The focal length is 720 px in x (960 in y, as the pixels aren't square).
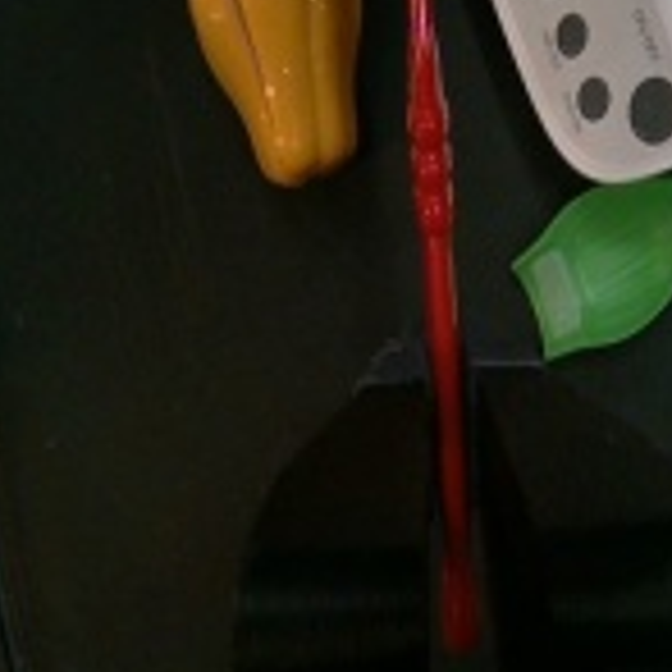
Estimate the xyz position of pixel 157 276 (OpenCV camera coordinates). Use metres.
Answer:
(-0.064, -0.017, 0.269)

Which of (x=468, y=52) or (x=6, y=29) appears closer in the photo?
(x=468, y=52)

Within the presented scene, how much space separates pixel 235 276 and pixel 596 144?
0.13 metres

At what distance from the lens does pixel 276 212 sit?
254 mm

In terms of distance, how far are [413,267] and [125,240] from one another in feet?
0.36

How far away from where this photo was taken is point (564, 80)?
0.632 feet

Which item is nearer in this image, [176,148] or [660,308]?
[660,308]

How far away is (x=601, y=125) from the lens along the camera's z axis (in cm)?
18.9

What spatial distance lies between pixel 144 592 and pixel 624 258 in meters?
0.19

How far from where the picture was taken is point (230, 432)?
0.858ft

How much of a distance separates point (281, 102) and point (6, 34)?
5.62 inches

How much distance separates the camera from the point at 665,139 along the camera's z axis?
180 millimetres

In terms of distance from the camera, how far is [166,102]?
0.873ft

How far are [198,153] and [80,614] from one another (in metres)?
0.14

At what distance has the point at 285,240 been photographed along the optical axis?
253 mm

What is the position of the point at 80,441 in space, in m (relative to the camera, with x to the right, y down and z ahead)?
(-0.095, 0.029, 0.281)

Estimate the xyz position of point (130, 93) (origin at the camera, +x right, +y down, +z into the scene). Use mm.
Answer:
(-76, -68, 271)

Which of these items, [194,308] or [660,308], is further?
[194,308]

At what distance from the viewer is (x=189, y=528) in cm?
26.8

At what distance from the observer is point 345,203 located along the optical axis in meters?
0.24
